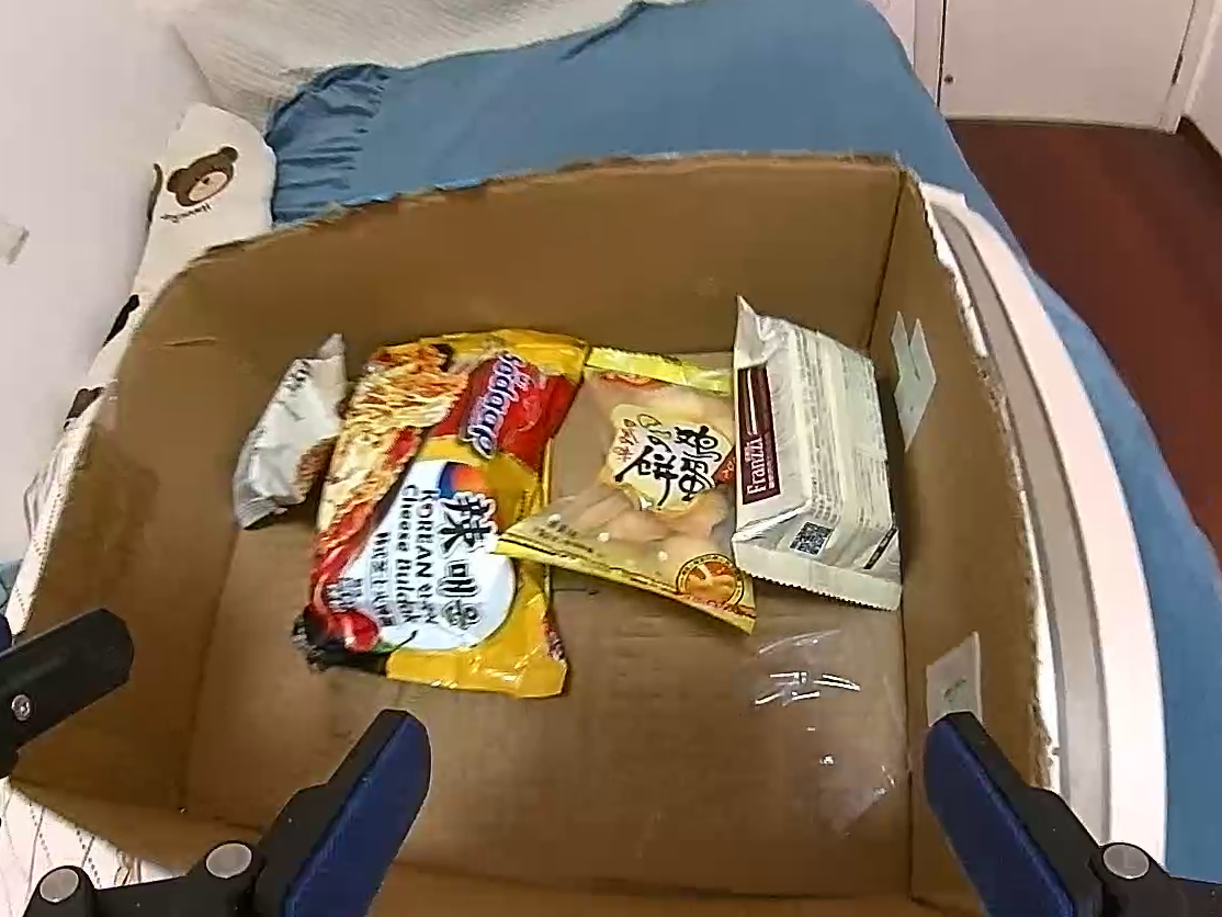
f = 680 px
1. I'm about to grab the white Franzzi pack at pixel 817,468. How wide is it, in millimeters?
around 56 millimeters
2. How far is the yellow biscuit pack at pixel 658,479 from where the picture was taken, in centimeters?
around 25.7 centimeters
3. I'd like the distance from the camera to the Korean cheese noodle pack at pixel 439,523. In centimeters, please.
around 24.6 centimeters
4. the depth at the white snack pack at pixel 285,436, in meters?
around 0.262 meters
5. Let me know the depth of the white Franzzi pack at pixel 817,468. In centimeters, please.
around 23.1 centimeters
